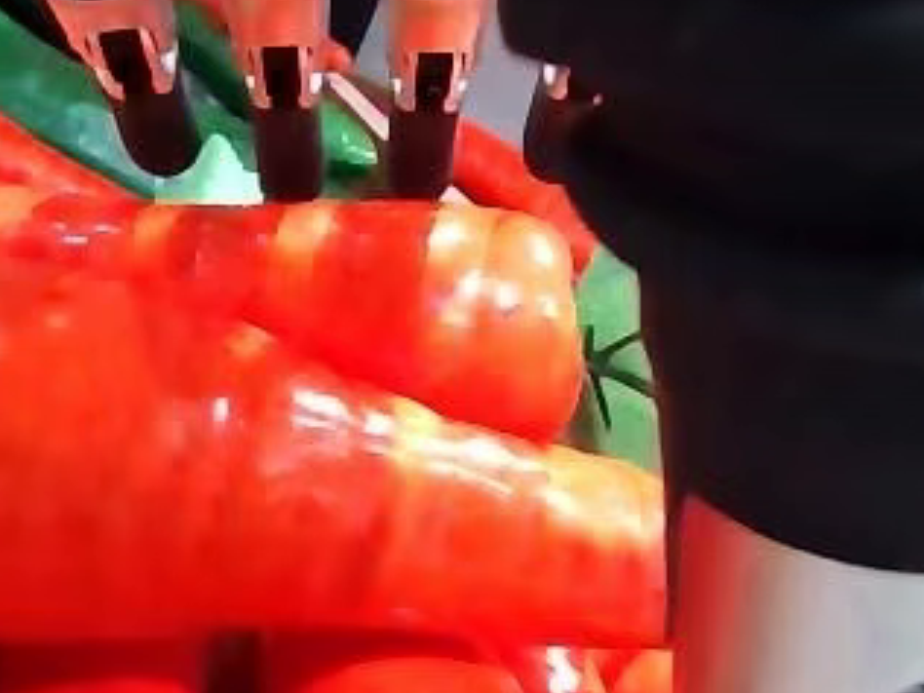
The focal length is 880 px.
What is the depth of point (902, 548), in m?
0.071
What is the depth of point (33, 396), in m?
0.106
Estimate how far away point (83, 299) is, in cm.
11.3
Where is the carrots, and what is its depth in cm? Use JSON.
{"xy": [217, 466], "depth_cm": 11.0}
